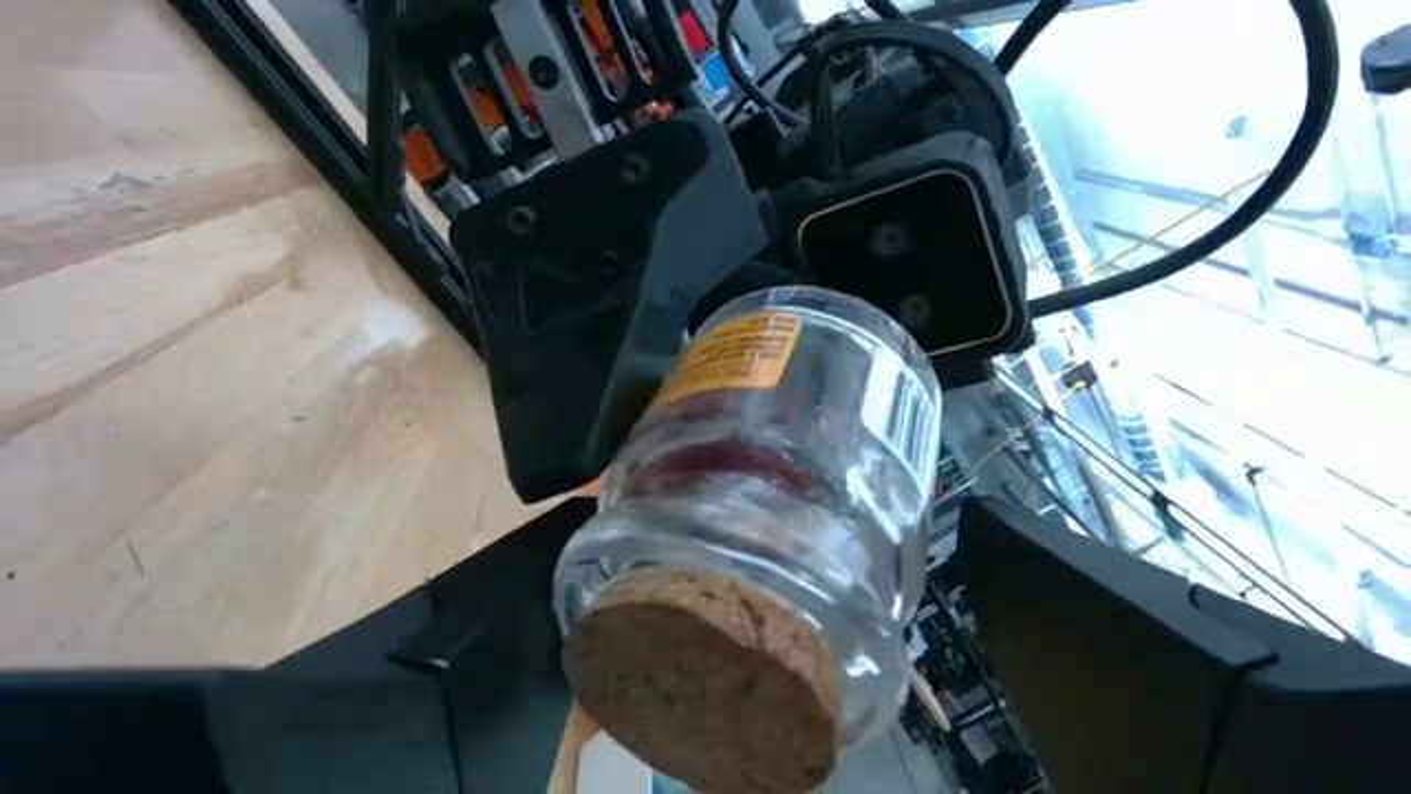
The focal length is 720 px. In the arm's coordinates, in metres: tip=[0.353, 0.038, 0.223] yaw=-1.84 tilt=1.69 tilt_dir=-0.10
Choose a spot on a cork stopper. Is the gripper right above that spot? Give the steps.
Cork stopper: at (702, 671)
Going straight down, the gripper lands: below the image
Error right in the image ≈ -0.006 m
Error up in the image ≈ -0.044 m (measured parallel to the ground, though from here the point appears above the landing spot)
Image right, in the arm's axes = (cos(yaw), sin(yaw)) = (cos(-1.84), sin(-1.84)) = (-0.266, -0.964)
Image up, in the arm's axes = (-sin(yaw), cos(yaw)) = (0.964, -0.266)
Move = error right × image right + error up × image up = -0.006 × (-0.266, -0.964) + (-0.044) × (0.964, -0.266) = (-0.041, 0.017) m
Target = tip + move = (0.353, 0.038) + (-0.041, 0.017) = (0.312, 0.055) m
Distance to move = √((-0.041)² + 0.017²) = 0.044 m
Lined up (within 0.02 m)? 0.044 ≥ 0.02, so no
